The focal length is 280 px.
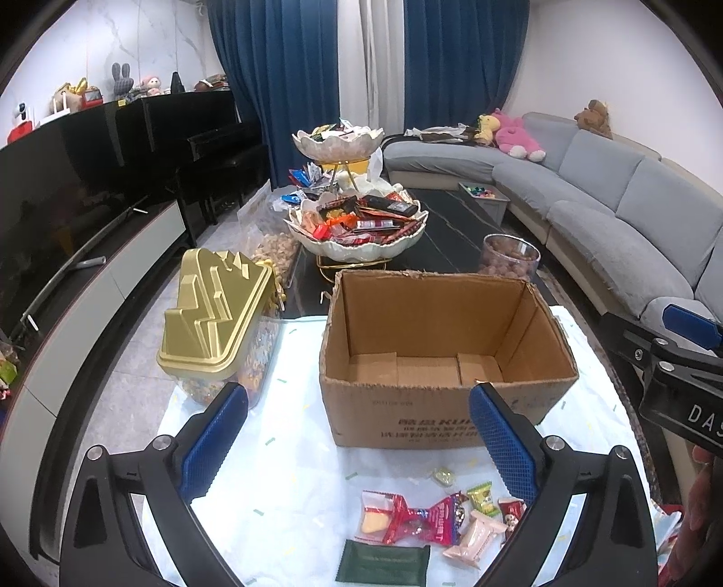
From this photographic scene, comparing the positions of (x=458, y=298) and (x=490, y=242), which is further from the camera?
(x=490, y=242)

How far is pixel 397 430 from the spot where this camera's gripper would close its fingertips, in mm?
153

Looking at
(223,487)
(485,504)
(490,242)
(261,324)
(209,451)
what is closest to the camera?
(209,451)

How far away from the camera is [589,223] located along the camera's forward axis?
0.801 meters

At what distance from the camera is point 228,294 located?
32.1cm

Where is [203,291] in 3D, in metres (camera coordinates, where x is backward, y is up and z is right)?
(-0.293, 0.018, -0.184)

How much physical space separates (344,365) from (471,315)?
0.563ft

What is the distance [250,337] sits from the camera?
329 millimetres

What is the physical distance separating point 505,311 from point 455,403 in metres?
0.175

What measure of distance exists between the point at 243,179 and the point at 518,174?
1.848 metres

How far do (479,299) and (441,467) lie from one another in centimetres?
20.4

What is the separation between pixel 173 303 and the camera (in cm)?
118.7

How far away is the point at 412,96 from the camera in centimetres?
194.1

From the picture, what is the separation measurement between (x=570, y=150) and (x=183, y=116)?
9.109 ft

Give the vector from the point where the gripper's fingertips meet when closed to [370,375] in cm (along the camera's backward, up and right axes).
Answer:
(-24.1, -5.8, 1.7)

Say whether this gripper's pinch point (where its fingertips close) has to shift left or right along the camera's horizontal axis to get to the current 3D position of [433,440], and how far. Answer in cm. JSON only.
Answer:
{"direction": "right", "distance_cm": 8.1}

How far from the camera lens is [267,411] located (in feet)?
1.117

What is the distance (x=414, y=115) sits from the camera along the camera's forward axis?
2063mm

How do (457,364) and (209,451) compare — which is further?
(457,364)

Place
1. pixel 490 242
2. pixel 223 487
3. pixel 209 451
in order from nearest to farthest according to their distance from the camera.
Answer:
pixel 209 451, pixel 223 487, pixel 490 242

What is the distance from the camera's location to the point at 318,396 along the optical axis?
35.8 cm

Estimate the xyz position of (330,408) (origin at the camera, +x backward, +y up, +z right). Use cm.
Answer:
(-23.0, -8.8, -2.4)

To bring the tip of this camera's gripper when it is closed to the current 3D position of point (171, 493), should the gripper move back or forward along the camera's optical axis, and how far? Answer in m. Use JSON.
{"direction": "back", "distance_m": 0.086}

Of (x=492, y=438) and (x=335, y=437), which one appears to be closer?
(x=492, y=438)

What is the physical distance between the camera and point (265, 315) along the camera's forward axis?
0.386 metres

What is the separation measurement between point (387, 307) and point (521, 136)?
232.3 cm

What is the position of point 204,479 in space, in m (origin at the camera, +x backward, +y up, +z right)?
(-0.065, -0.054, -0.048)
